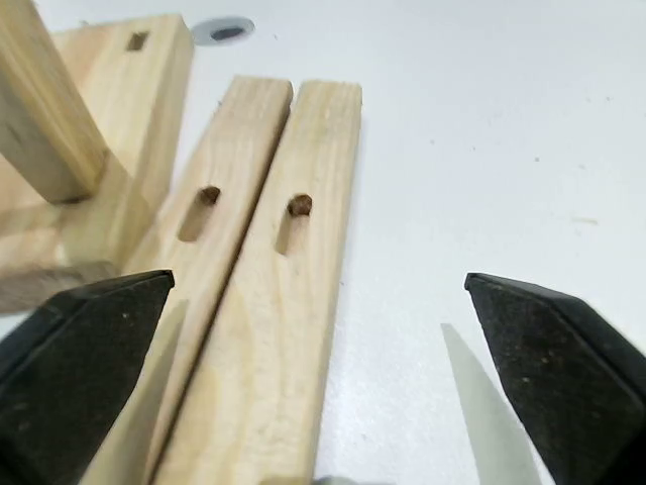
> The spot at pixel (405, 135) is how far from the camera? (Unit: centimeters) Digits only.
17.9
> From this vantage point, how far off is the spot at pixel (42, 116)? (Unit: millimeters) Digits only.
102
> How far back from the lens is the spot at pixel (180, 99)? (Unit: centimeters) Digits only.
20.1
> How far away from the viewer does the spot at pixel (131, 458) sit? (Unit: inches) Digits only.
3.4
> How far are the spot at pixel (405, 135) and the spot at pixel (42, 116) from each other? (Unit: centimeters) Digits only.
16.4
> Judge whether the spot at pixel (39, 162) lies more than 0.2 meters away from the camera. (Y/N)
N
